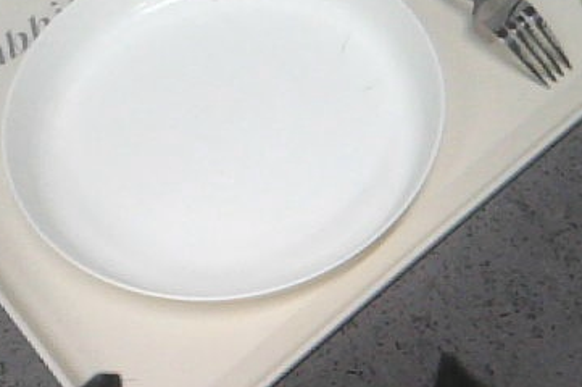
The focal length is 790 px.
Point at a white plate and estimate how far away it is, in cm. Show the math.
Location: (223, 123)
Edges: (4, 120), (442, 120)
Size in the image = 442 - 4 = 438 px
Actual size ≈ 18.3 cm
Depth = focal length * actual size / size in the image = 790 * 18.3 / 438 = 33.0 cm
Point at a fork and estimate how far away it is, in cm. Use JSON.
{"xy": [513, 20], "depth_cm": 34.2}
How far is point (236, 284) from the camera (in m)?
0.305
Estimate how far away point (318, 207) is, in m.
0.322
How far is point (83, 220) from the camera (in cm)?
32.7
